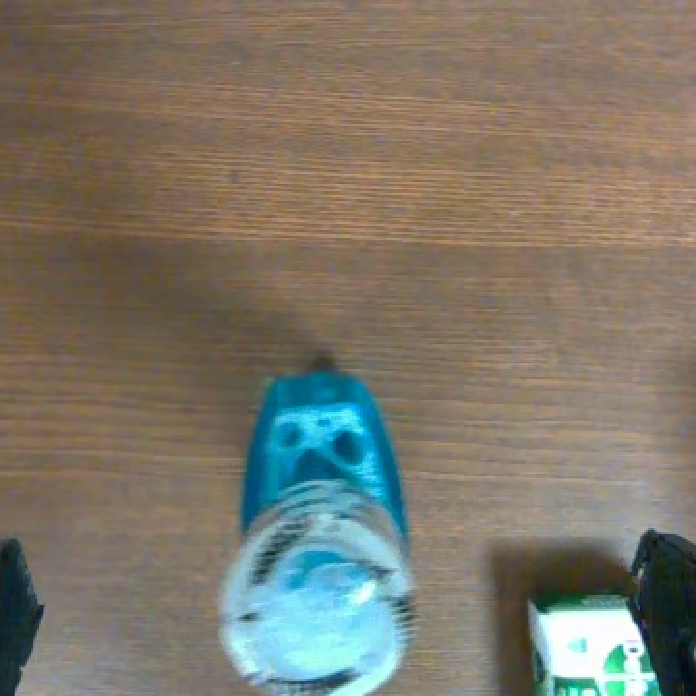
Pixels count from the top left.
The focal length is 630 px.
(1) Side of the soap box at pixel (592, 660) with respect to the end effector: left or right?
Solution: Easy: right.
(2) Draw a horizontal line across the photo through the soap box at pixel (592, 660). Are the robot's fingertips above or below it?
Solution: The robot's fingertips appear above the soap box at pixel (592, 660) in the photo.
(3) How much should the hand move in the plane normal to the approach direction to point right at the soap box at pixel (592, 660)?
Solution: It's 3.9 inches to the right and 5.8 inches down in the gripper's frame.
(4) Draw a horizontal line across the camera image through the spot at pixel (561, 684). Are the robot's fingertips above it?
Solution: Yes.
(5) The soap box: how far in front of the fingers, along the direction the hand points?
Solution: About 3.8 inches.
